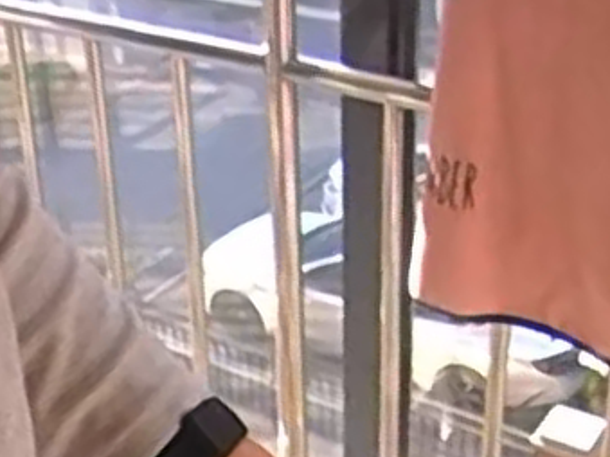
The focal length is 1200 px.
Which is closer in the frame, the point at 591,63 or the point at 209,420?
the point at 209,420

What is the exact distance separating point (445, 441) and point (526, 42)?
1047 mm

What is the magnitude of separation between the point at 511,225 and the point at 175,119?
0.495 meters

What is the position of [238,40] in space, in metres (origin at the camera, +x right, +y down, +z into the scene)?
(-0.077, -0.218, 1.383)

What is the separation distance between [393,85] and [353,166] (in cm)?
15.1

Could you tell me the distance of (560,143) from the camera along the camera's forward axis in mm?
1127

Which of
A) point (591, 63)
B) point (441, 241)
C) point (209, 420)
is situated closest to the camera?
point (209, 420)

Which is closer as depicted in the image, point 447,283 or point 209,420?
point 209,420

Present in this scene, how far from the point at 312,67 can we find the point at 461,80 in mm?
249

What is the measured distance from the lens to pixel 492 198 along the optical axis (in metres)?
1.177

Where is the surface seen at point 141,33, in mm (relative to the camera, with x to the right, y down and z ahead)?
(-198, -236, 1436)

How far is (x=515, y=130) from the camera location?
1147 mm

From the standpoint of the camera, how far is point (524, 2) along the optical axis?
1100 millimetres

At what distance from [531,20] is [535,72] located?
48mm

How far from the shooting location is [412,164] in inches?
51.40

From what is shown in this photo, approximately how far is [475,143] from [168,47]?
0.443 metres

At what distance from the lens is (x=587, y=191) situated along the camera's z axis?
3.730 ft

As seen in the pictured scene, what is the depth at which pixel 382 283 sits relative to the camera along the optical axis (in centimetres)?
143.0

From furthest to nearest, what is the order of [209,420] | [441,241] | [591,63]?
[441,241] → [591,63] → [209,420]

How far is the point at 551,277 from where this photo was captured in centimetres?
121.9

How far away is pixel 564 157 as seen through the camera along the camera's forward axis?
1.133 metres

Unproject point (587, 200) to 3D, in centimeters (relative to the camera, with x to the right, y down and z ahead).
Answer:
(26.7, -2.7, 114.3)
